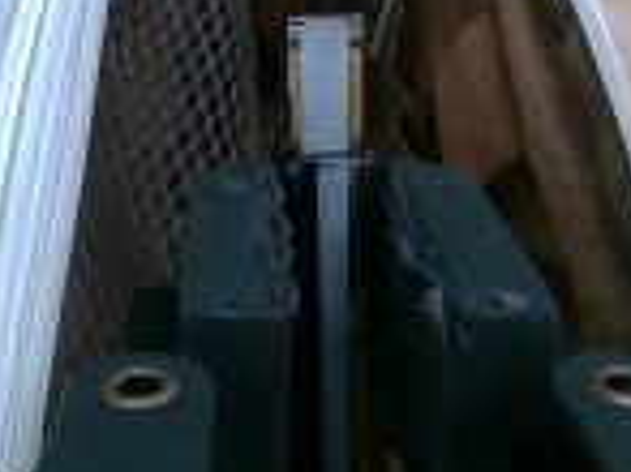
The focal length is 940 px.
Let me know the depth of pixel (191, 319). (Unit: metres)
0.076 m
please estimate depth for pixel (79, 448)
(Unit: metres)
0.063 m
Please report the distance between the lens and pixel (439, 109). (Unit: metres)
0.143 m
Compute the depth of pixel (500, 302) in camera coordinates. (Unit: metres)
0.077 m
